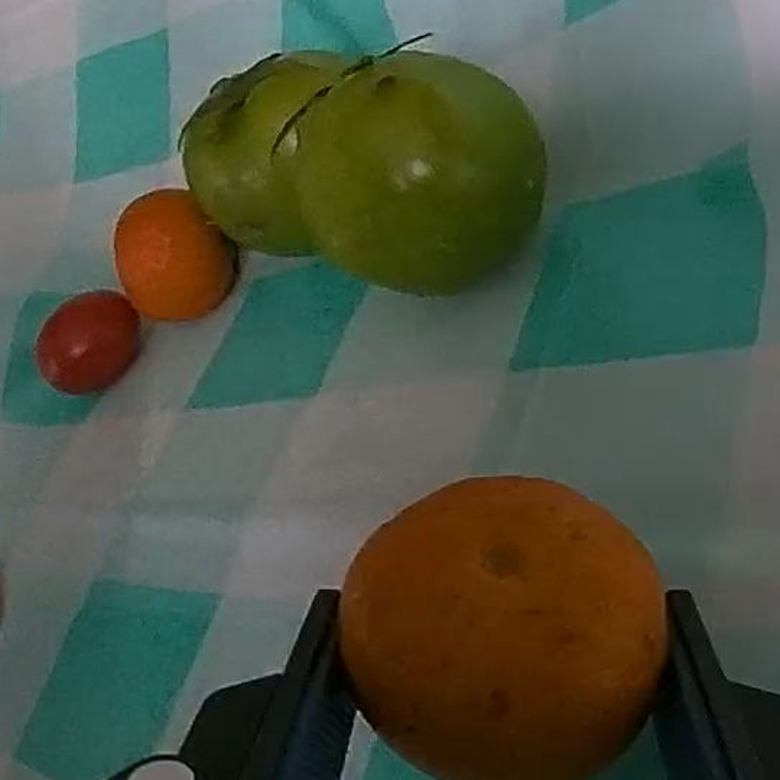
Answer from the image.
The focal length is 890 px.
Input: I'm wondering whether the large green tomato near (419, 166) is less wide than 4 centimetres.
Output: No.
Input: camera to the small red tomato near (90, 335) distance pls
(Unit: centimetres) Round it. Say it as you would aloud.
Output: Twenty-eight centimetres.
